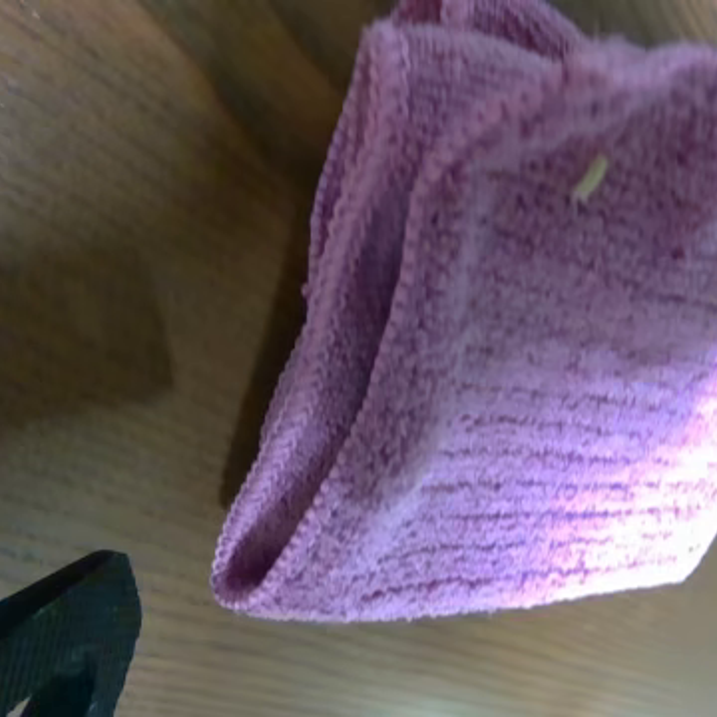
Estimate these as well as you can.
From the fingertips, how would one move along the gripper's axes to arrive at the cloth at (530,397), in cm? Round it. Spell it out. right: two centimetres, up: one centimetre, forward: three centimetres
